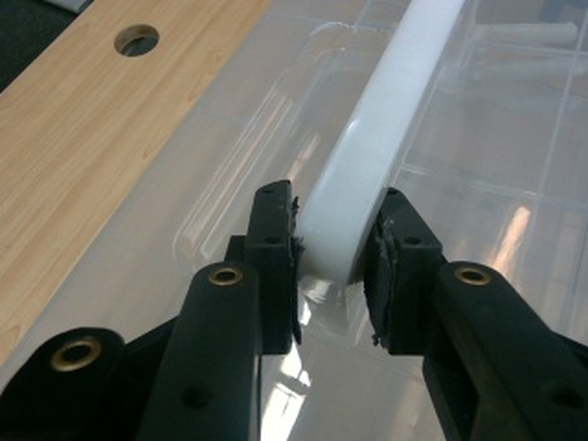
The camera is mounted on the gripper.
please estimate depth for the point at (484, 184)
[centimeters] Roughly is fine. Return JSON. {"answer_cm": 35}
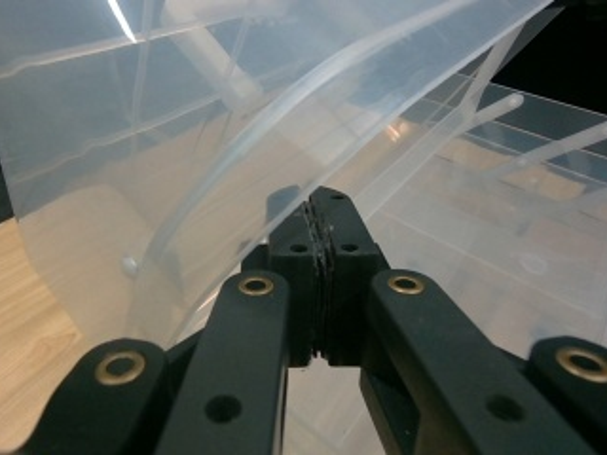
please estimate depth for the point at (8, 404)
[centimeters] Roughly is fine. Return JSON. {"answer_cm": 28}
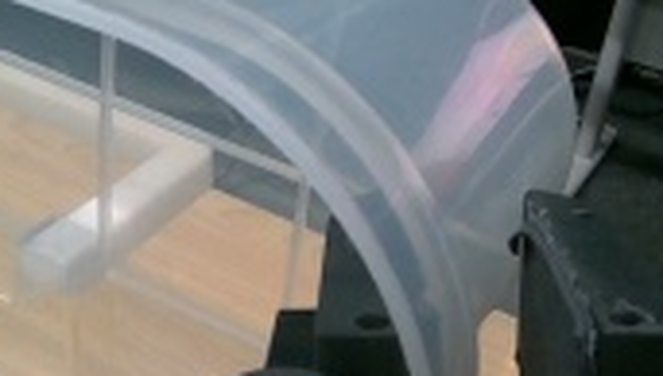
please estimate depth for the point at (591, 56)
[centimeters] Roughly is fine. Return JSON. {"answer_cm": 205}
